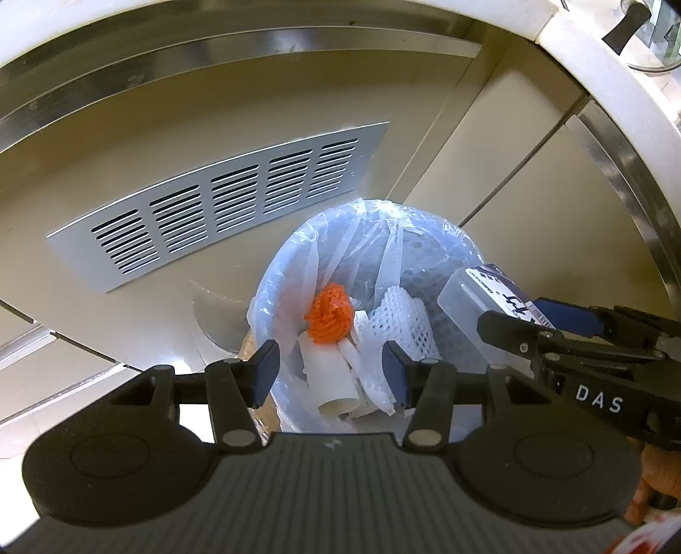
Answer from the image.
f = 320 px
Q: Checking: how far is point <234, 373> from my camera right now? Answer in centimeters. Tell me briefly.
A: The distance from the camera to point <234, 373> is 9.8 cm.
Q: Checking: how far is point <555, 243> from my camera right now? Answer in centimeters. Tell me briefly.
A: The distance from the camera to point <555, 243> is 22.9 cm.
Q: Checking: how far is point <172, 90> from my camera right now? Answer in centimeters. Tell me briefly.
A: The distance from the camera to point <172, 90> is 10.2 cm.
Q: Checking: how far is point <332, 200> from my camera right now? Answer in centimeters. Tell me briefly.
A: The distance from the camera to point <332, 200> is 27.3 cm.
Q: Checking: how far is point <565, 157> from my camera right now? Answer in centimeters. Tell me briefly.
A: The distance from the camera to point <565, 157> is 19.0 cm.
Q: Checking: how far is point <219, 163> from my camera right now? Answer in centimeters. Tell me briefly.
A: The distance from the camera to point <219, 163> is 15.8 cm.
